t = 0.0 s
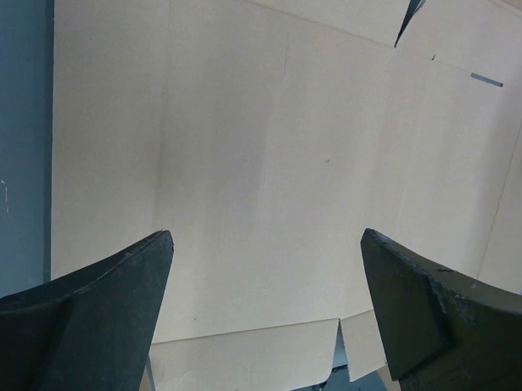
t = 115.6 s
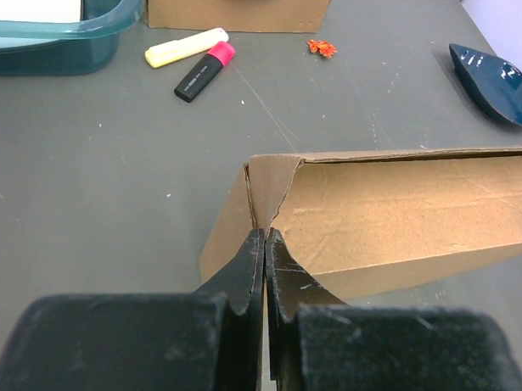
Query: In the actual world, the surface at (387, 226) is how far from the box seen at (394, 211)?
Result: 1.1 cm
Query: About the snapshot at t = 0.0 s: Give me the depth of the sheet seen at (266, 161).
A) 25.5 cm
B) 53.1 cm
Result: A) 25.5 cm
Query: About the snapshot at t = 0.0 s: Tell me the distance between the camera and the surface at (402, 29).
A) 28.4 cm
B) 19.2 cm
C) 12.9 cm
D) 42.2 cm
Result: A) 28.4 cm
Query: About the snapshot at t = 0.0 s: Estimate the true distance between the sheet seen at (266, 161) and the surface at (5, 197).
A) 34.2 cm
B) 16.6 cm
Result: B) 16.6 cm
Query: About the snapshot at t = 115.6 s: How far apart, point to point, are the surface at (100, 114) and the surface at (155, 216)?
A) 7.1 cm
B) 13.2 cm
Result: B) 13.2 cm
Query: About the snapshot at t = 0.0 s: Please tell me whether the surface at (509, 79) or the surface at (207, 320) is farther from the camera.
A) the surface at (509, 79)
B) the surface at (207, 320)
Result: A) the surface at (509, 79)
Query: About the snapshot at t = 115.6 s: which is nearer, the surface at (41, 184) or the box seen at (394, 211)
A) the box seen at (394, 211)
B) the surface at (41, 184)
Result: A) the box seen at (394, 211)
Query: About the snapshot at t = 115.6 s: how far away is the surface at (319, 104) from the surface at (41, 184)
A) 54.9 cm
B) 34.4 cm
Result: B) 34.4 cm
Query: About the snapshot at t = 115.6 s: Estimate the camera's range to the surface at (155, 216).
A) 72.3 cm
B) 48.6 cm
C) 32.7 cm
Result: C) 32.7 cm
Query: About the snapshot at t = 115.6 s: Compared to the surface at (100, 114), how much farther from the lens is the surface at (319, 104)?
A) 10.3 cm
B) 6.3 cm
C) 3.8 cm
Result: A) 10.3 cm
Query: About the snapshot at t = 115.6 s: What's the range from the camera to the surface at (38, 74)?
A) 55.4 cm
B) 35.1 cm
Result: B) 35.1 cm
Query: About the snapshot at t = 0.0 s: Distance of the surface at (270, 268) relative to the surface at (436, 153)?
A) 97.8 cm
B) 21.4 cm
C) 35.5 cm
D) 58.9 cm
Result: B) 21.4 cm
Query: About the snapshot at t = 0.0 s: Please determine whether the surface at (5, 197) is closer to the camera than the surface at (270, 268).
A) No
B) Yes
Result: B) Yes
